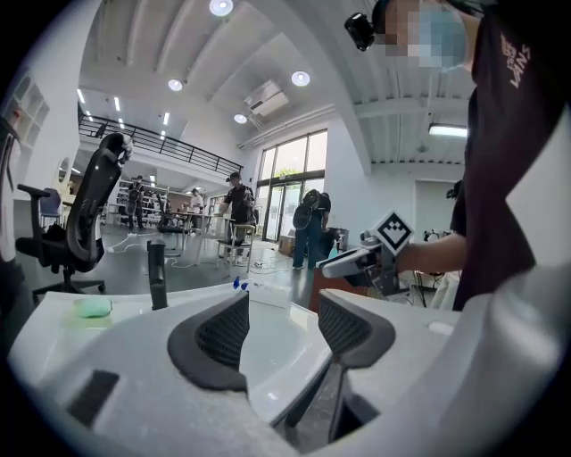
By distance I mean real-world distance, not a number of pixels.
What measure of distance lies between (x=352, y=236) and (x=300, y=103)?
516.4cm

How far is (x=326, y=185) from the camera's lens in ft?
12.662

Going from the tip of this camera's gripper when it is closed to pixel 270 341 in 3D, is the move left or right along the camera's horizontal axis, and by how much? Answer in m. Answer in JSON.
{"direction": "left", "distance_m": 0.041}

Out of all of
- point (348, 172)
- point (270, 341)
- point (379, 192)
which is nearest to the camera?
point (270, 341)

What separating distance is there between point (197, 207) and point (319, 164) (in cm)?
435.2

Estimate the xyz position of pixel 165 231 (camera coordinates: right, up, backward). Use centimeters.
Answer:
(-190.3, -8.7, -171.9)

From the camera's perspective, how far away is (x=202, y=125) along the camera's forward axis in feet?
15.228

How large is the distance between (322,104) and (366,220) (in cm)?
421.1

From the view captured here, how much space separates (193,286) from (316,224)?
1.958m

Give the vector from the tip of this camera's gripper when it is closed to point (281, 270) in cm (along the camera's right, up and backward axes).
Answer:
(-8.8, -72.0, -219.9)

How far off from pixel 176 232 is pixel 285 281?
76.82 inches

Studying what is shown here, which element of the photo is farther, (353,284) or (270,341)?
(353,284)

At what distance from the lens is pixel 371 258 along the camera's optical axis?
0.228 meters

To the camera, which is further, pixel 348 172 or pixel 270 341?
pixel 348 172

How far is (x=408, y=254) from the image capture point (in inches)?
8.23

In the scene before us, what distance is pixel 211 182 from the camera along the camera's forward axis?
18.109ft

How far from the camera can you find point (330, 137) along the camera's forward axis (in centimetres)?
384.3

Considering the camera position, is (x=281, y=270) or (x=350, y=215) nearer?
(x=281, y=270)

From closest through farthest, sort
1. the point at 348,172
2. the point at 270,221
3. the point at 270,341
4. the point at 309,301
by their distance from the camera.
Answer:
the point at 270,341 → the point at 309,301 → the point at 348,172 → the point at 270,221

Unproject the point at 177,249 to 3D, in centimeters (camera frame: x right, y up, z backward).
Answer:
(-213.5, -46.3, -223.9)

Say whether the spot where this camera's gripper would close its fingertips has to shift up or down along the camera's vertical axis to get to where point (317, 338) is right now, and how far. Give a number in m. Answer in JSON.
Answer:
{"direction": "down", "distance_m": 0.206}

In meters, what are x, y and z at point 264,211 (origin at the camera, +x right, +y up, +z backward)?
(-0.920, 0.607, -5.713)

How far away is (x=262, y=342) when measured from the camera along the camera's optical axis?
0.233m

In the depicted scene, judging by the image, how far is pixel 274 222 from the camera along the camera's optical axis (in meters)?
5.434

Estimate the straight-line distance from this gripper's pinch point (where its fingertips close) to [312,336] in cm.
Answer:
26.1

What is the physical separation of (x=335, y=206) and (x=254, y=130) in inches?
222.71

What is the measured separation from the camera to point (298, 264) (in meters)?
2.423
